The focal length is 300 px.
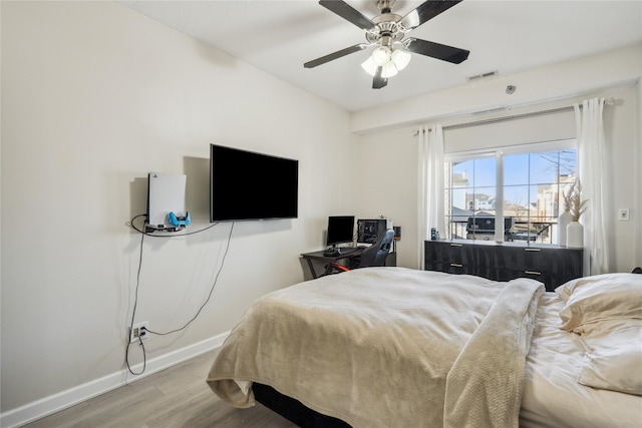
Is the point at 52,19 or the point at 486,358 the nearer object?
the point at 486,358

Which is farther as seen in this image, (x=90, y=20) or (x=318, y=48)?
(x=318, y=48)

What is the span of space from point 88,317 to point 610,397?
2.72 metres

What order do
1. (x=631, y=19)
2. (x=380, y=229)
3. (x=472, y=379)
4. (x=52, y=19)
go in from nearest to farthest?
(x=472, y=379)
(x=52, y=19)
(x=631, y=19)
(x=380, y=229)

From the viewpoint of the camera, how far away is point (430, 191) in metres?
3.93

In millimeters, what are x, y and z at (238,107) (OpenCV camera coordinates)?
(-828, -1064, 2992)

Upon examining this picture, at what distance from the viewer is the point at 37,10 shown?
183 centimetres

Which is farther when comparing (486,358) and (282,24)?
(282,24)

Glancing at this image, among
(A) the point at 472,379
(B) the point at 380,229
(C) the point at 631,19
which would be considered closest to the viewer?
(A) the point at 472,379

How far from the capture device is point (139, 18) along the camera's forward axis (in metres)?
2.27

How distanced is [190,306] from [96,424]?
0.96 m

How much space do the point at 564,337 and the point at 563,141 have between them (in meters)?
2.79

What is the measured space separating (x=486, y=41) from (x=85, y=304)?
12.3ft

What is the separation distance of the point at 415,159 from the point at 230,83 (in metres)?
2.59

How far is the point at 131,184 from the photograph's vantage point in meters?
2.23

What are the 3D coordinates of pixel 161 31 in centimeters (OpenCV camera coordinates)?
(-128, -146, 240)

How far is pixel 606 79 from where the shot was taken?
2826mm

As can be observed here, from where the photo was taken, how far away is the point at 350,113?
456 centimetres

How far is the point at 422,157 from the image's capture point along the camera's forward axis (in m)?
4.00

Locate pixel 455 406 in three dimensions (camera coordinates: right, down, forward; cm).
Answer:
(46, 66, 102)

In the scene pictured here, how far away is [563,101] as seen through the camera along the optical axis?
10.5 ft

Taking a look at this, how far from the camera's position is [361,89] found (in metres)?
3.71

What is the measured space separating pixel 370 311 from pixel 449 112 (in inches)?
120
